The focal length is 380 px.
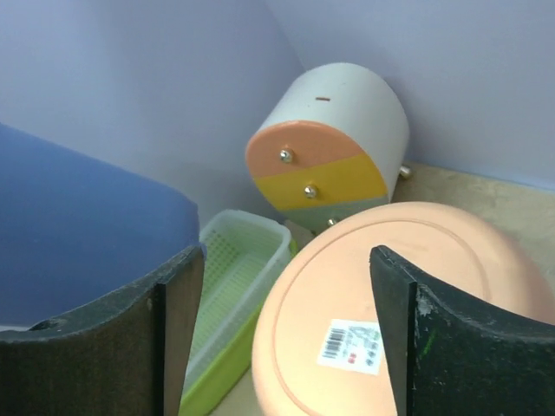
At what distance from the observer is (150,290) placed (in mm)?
96

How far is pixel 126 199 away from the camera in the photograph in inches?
18.25

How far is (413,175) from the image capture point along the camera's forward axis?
688 millimetres

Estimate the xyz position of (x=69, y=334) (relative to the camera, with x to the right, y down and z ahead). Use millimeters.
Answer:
(-35, 21, 63)

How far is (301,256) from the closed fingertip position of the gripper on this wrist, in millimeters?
170

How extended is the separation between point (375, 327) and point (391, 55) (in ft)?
1.59

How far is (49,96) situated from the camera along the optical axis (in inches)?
24.65

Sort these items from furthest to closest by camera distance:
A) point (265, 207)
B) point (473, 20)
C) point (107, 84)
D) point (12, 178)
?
point (265, 207), point (107, 84), point (473, 20), point (12, 178)

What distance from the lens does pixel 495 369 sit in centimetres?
5.6

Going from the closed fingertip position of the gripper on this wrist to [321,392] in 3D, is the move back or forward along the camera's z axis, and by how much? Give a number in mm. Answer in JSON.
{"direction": "forward", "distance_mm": 70}

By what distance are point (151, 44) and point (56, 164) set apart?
13.41 inches

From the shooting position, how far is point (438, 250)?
0.24 meters

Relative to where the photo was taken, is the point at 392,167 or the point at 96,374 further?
the point at 392,167

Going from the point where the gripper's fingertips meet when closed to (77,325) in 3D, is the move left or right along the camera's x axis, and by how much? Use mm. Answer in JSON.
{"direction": "left", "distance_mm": 42}

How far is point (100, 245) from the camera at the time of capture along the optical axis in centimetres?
42.6

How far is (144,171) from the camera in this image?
720 millimetres

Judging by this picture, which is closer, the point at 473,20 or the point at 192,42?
the point at 473,20

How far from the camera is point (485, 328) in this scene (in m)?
0.07

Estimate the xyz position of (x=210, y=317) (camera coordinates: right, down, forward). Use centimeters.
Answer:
(-13.1, 21.4, 73.1)

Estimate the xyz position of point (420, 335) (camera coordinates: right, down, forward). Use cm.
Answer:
(3.5, 3.1, 8.9)

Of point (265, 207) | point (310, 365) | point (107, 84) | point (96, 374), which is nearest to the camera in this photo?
point (96, 374)

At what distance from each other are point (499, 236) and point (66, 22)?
689mm

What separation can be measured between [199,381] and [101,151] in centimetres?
43.1

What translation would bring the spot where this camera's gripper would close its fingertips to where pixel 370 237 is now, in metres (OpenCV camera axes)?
(0.067, 0.005, 0.134)

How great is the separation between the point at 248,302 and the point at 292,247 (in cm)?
11.1

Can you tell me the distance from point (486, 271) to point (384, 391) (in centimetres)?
8.9

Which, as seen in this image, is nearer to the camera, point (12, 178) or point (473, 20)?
point (12, 178)
